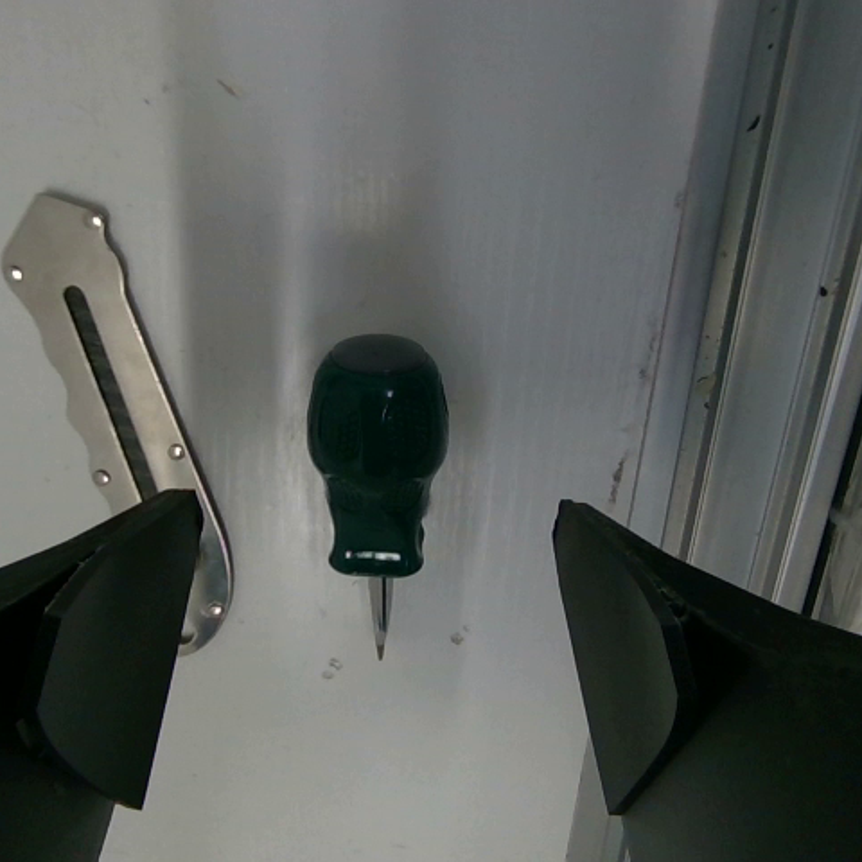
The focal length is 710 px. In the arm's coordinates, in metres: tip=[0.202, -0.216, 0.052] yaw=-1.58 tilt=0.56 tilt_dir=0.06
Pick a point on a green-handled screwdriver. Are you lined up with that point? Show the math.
Green-handled screwdriver: at (378, 408)
Going straight down, the gripper lands at: (378, 487)
Gap right in the image: about 0.001 m
Gap up in the image: about 0.020 m
Image right, in the arm's axes = (cos(yaw), sin(yaw)) = (cos(-1.58), sin(-1.58)) = (-0.009, -1.000)
Image up, in the arm's axes = (-sin(yaw), cos(yaw)) = (1.000, -0.009)
Move = gap right * image right + gap up * image up = 0.001 * (-0.009, -1.000) + 0.020 * (1.000, -0.009) = (0.020, -0.001) m
New position = tip + move = (0.202, -0.216) + (0.020, -0.001) = (0.222, -0.217) m
Distance to move = sqrt(0.020^2 + (-0.001)^2) = 0.02002 m
Lined up (within 0.02 m)? 0.02002 >= 0.02, so no
